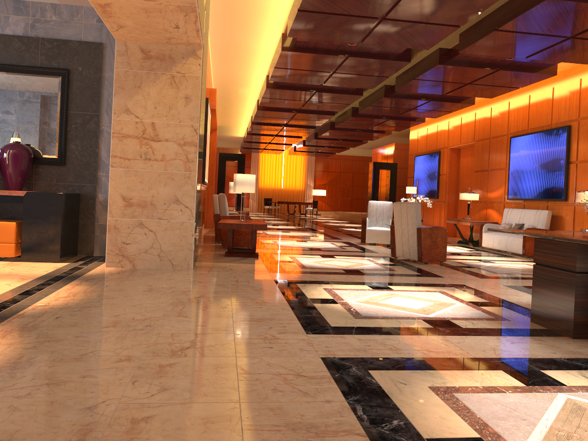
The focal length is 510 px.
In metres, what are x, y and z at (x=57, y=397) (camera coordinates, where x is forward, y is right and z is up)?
(2.28, -1.06, -0.88)

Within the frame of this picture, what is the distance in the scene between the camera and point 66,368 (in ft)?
8.65

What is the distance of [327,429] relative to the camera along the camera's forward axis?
2083 mm

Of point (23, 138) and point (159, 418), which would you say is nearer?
point (159, 418)

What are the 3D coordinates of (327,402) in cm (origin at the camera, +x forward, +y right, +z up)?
(236, 15, -94)

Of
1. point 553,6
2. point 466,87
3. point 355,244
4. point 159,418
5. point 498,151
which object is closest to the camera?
point 159,418

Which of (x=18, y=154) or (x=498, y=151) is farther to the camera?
(x=498, y=151)

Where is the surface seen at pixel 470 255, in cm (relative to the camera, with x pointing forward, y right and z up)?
(983, 341, -106)

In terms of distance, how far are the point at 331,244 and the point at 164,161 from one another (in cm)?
524

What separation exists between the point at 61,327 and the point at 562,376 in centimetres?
313

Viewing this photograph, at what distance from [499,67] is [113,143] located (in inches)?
253

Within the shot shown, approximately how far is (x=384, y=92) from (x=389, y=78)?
2.04 m

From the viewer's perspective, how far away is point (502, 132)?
12123 mm

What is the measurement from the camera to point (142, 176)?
243 inches

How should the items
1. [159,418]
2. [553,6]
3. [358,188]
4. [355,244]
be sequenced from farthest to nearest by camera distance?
1. [358,188]
2. [355,244]
3. [553,6]
4. [159,418]

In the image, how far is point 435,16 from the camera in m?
6.34

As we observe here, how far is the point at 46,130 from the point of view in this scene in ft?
22.9

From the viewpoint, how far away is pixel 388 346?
3328mm

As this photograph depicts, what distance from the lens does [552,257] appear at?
13.2 ft

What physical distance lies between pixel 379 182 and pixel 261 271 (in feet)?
58.5

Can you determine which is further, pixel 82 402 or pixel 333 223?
pixel 333 223

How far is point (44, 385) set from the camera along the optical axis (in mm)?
2407

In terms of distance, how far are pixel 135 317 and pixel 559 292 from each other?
323 cm
